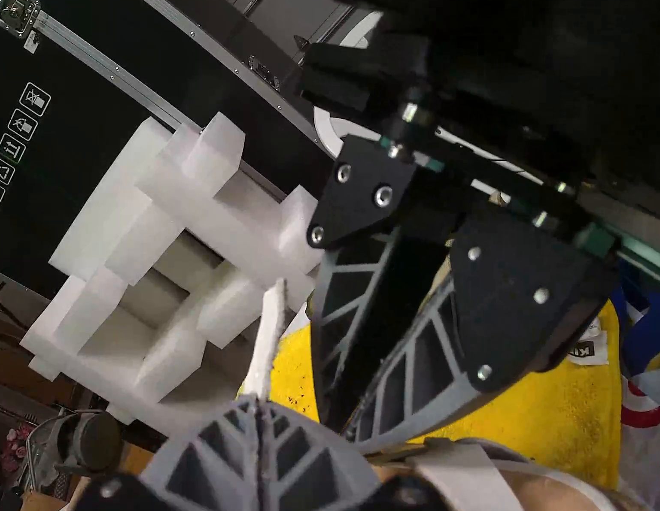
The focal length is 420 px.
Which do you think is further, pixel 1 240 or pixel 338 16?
pixel 338 16

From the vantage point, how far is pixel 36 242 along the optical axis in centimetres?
117.1

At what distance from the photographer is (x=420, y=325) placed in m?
0.10

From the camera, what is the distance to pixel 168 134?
101.0 centimetres

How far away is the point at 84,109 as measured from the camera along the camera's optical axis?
0.97 m

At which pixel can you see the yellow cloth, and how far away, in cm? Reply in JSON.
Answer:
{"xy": [545, 404], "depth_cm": 20.8}

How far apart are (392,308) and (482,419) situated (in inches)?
5.61

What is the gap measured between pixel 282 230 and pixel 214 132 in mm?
258

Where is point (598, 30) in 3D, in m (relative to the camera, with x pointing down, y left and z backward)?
(-0.031, -0.037, -0.055)

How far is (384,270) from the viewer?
115 millimetres

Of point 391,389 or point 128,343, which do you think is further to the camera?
point 128,343

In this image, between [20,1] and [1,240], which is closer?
[20,1]

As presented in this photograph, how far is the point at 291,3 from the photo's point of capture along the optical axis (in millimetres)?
2655

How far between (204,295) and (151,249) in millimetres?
266

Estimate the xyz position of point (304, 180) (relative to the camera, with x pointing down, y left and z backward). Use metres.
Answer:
(-0.208, 0.063, -1.152)

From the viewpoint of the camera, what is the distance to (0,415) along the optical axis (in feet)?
5.71

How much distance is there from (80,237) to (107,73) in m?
0.45

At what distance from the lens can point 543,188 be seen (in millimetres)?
83
